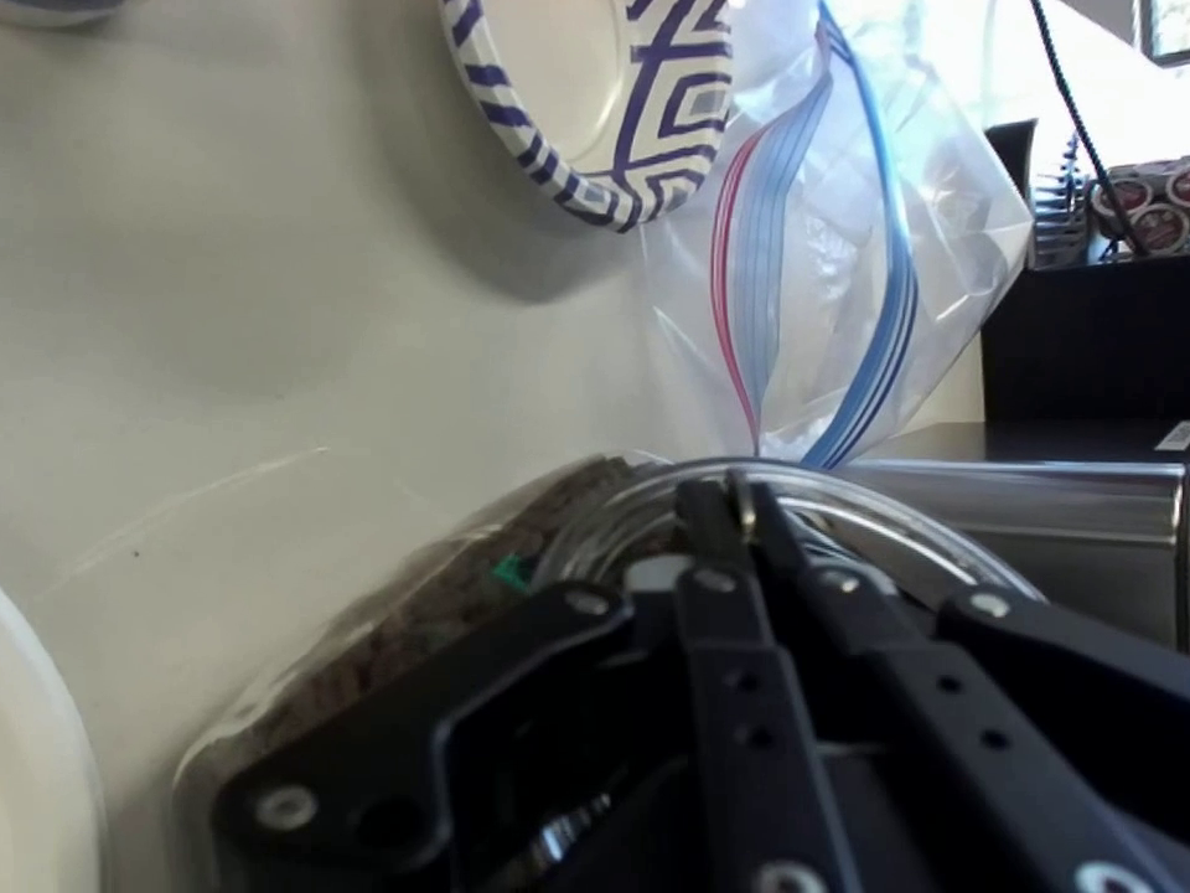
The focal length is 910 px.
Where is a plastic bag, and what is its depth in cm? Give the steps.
Location: (832, 264)
Endpoints: (703, 188), (991, 308)
Span in the image = sqrt((991 - 703)^2 + (308 - 188)^2) = 312 px
Real span ≈ 12.5 cm
Distance from the camera = focal length * real span / span in the image = 910 * 12.5 / 312 = 36.5 cm
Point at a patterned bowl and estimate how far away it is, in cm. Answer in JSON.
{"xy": [595, 76], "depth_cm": 34.4}
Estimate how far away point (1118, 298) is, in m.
0.657
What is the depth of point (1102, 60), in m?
1.021
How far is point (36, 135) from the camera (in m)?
0.199
